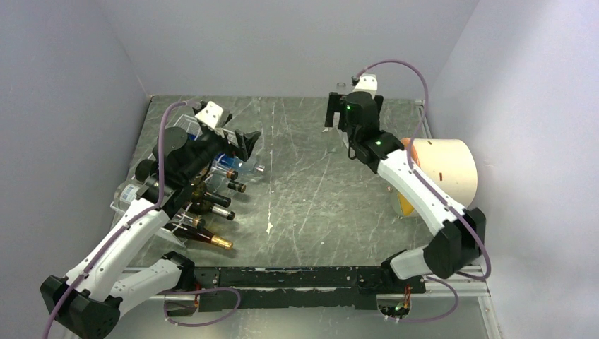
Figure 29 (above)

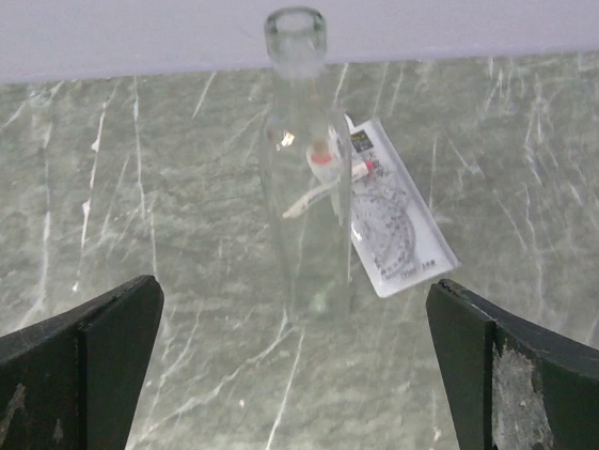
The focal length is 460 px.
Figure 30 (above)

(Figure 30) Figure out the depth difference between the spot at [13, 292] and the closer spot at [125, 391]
~32.4 centimeters
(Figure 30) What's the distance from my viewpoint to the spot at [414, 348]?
~40.2 centimeters
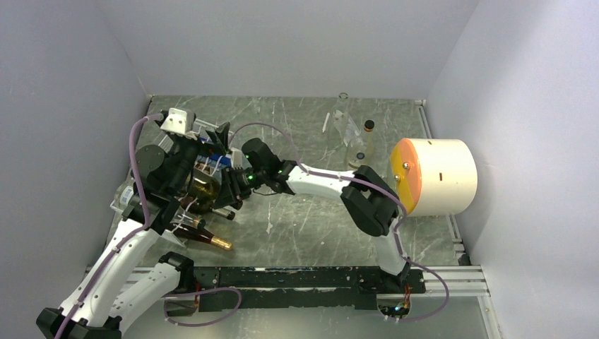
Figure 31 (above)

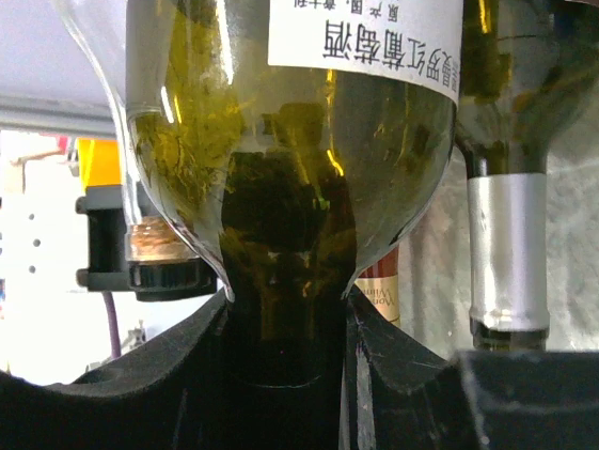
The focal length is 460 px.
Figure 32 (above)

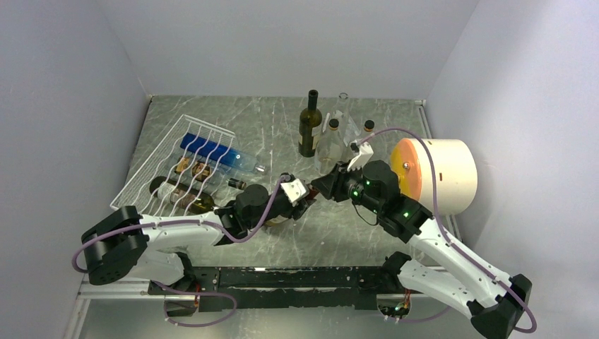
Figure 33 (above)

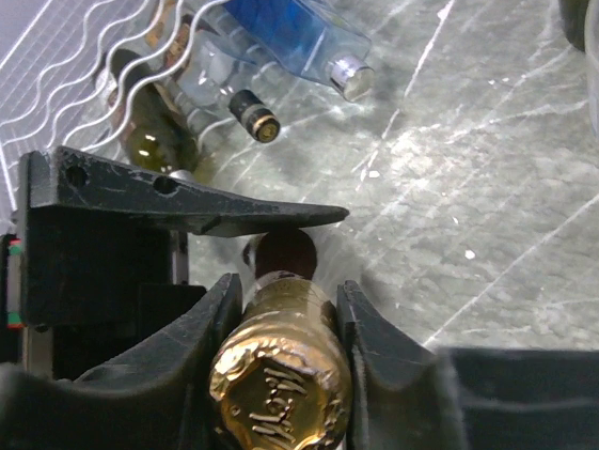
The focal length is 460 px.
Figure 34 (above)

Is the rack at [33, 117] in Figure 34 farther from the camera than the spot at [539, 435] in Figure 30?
yes
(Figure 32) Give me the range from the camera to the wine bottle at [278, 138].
~9.5 centimeters
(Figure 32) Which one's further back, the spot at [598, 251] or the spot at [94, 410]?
the spot at [598, 251]
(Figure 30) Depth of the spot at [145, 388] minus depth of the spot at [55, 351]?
~31.4 centimeters
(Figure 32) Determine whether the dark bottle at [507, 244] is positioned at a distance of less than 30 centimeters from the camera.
yes
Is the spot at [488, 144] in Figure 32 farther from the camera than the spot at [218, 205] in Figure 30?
no
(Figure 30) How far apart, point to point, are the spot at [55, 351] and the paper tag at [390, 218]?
~38.0 centimeters
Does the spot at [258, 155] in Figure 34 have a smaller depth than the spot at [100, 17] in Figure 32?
no
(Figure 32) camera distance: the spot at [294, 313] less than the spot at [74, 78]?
yes
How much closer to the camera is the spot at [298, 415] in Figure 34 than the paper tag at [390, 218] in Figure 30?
35.2 centimeters
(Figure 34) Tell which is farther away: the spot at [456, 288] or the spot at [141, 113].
the spot at [141, 113]
